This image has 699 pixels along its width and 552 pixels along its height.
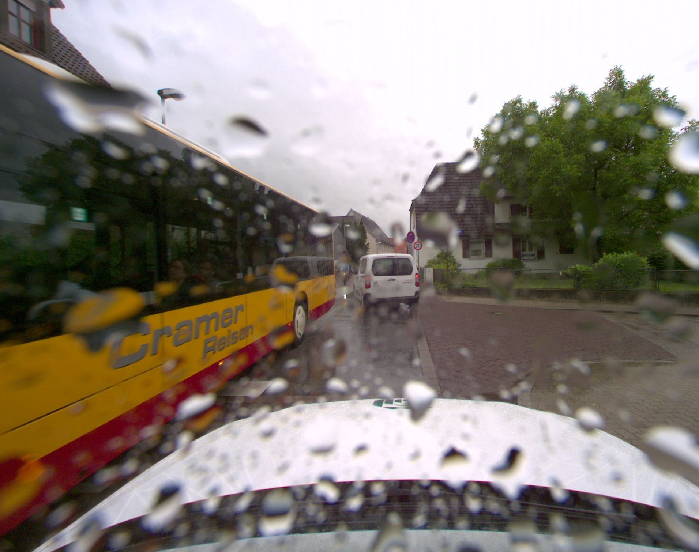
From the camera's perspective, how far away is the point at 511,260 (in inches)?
813

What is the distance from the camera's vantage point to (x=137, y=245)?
202 inches

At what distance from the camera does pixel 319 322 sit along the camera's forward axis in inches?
359

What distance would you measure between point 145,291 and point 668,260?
27.1 meters

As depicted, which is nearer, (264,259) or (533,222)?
(264,259)

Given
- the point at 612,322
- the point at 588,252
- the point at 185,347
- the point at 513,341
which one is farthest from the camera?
the point at 588,252

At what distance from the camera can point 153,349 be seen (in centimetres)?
294

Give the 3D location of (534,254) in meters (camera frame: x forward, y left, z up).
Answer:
(23.15, -13.02, 1.46)

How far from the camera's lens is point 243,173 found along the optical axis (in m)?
4.68

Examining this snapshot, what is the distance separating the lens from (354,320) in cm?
932

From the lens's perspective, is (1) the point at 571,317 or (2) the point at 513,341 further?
(1) the point at 571,317

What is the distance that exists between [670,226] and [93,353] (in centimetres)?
2389

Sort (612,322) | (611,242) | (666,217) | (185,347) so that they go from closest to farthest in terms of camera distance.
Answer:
(185,347) → (612,322) → (666,217) → (611,242)

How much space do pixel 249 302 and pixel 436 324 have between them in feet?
16.9

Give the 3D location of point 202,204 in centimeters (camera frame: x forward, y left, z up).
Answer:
(708, 268, 134)

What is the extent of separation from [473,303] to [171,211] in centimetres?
945

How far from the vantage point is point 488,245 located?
23.4 meters

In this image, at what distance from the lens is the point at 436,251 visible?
78.7ft

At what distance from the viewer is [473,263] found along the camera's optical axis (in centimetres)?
2369

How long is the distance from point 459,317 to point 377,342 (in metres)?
2.52

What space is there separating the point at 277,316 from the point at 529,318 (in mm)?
7023

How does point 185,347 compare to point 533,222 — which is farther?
point 533,222

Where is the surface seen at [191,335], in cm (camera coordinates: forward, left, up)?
(348, 140, -52)
